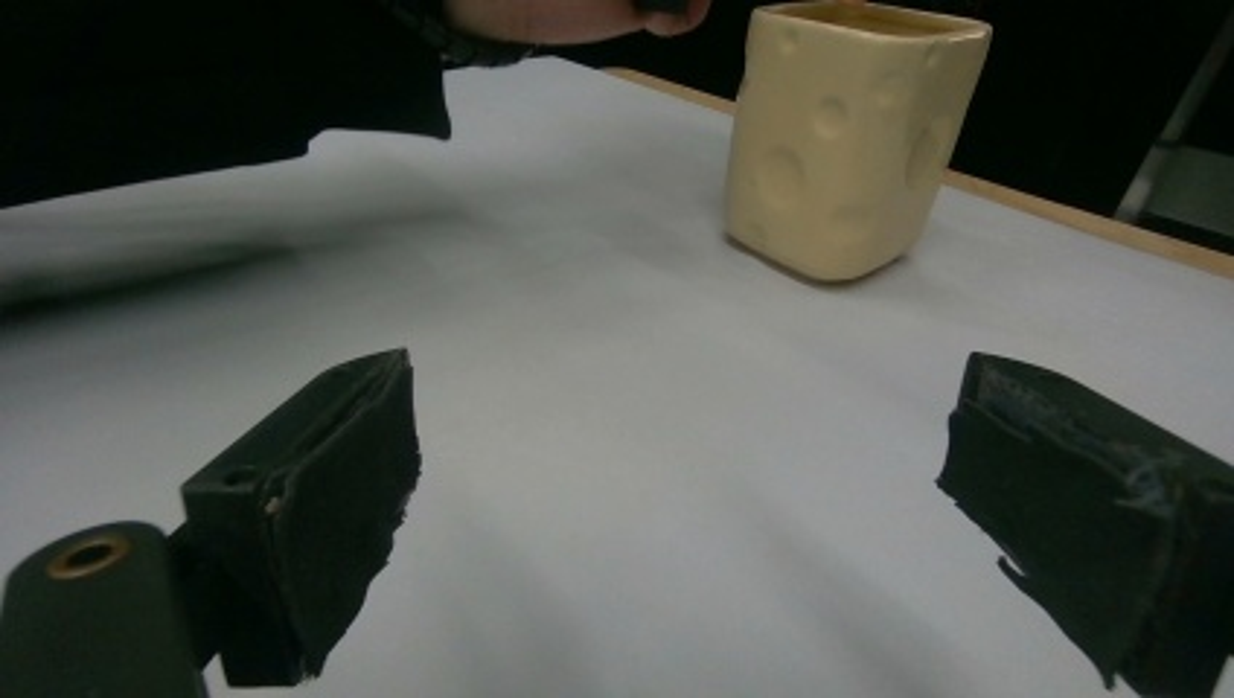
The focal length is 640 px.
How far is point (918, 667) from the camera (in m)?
0.15
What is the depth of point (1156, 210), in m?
1.39
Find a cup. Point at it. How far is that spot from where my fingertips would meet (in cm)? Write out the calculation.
Where the fingertips would meet: at (666, 385), depth ≈ 11.2 cm
Cup: at (862, 71), depth ≈ 24.3 cm
Ahead = object depth − fingertip depth = 24.3 − 11.2 = 13.1 cm
Right of the fingertips ≈ 8.7 cm
Down from the fingertips ≈ -11.4 cm
Straight-line distance = √(ahead² + right² + down²) = √(13.1² + 8.7² + (-11.4)²) = 19.4 cm
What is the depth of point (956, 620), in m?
0.16
